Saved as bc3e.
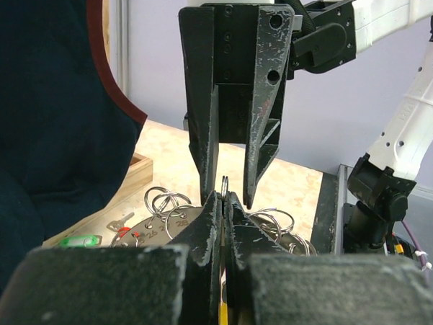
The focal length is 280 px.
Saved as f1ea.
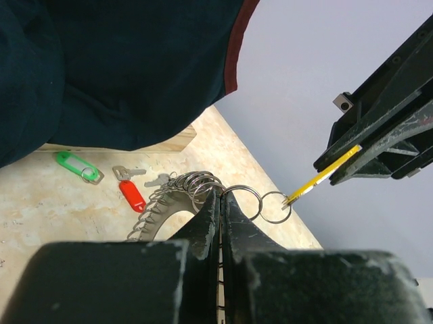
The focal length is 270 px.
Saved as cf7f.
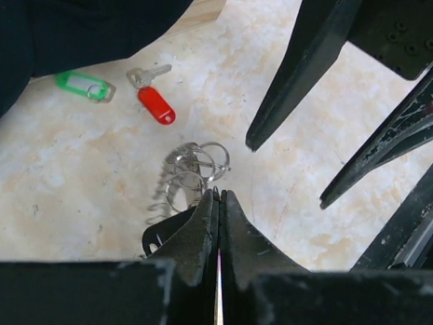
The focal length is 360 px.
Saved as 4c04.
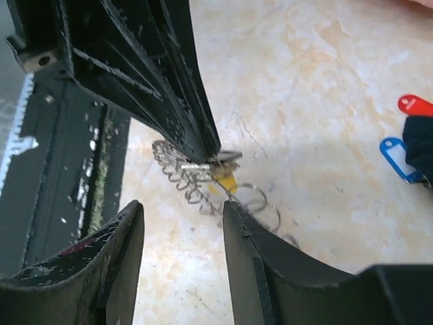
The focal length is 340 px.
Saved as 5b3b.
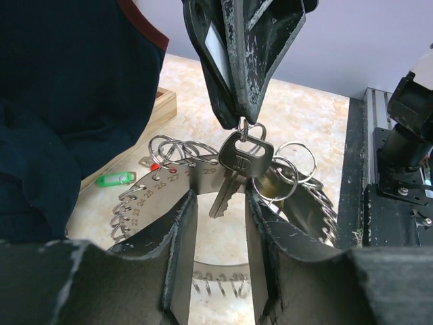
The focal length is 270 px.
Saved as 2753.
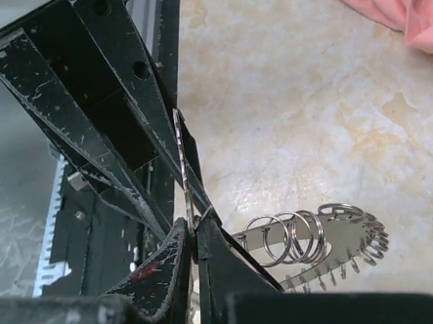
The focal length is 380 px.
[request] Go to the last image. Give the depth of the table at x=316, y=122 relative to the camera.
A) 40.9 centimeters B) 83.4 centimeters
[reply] A
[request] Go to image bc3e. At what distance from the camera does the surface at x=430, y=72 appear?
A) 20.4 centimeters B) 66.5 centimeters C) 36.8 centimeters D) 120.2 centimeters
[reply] C
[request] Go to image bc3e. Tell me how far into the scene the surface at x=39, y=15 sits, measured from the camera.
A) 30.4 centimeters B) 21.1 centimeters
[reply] A
